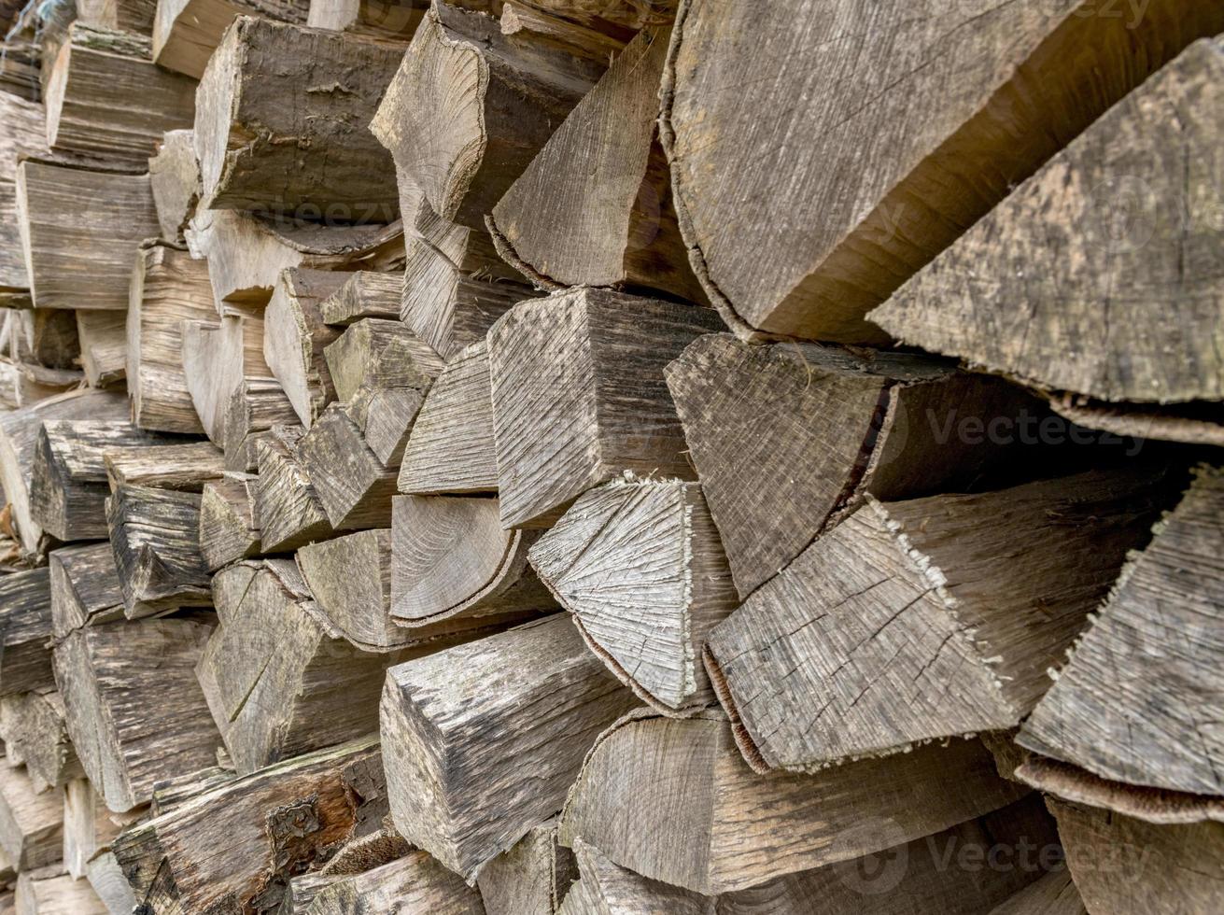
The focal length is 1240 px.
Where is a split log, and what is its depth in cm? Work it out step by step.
Pixel: (751, 813)
Opposite edges: (565, 813), (1020, 794)
Size in the image = sqrt((1020 - 565)^2 + (813 - 794)^2) = 455 px
True size ≈ 24.0 cm
Distance = focal length * true size / size in the image = 1240 * 24.0 / 455 = 65.4 cm
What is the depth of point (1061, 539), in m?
0.58
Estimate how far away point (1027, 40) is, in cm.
48.0
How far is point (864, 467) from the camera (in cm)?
57.9
